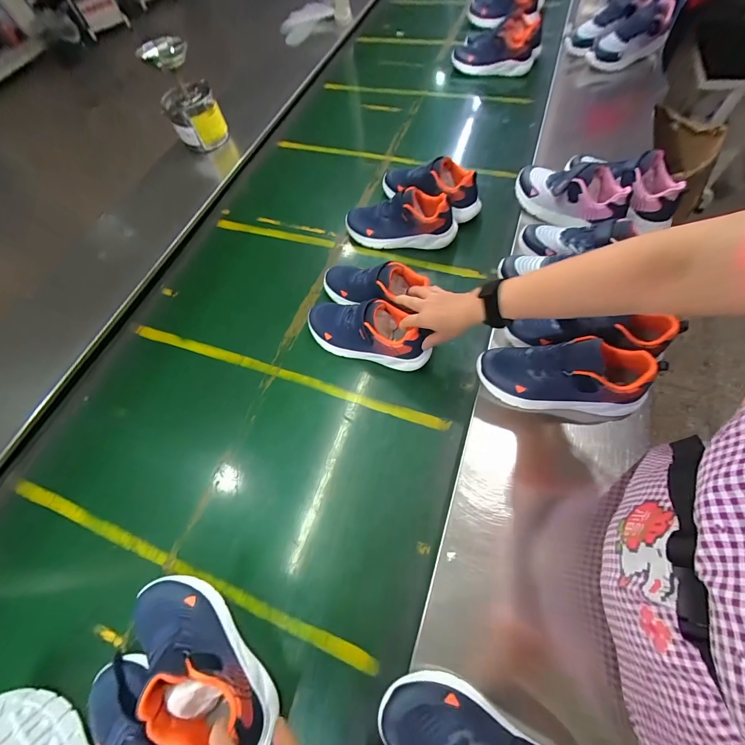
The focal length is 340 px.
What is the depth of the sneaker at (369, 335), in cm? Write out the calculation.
Opposite edges: (307, 319), (431, 349)
Physical size across the view ≈ 24.0 cm
Size in pixels = √((431 − 307)² + (349 − 319)²) = 128 px
Depth = focal length × physical size ÷ size in pixels = 340 × 24.0 ÷ 128 = 63.8 cm
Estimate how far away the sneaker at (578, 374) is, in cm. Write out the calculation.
Opposite edges: (477, 374), (657, 374)
Physical size across the view ≈ 28.3 cm
Size in pixels = 657 − 477 = 180 px
Depth = focal length × physical size ÷ size in pixels = 340 × 28.3 ÷ 180 = 53.5 cm
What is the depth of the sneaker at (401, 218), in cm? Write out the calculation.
Opposite edges: (345, 225), (458, 225)
Physical size across the view ≈ 25.2 cm
Size in pixels = 458 − 345 = 113 px
Depth = focal length × physical size ÷ size in pixels = 340 × 25.2 ÷ 113 = 75.8 cm
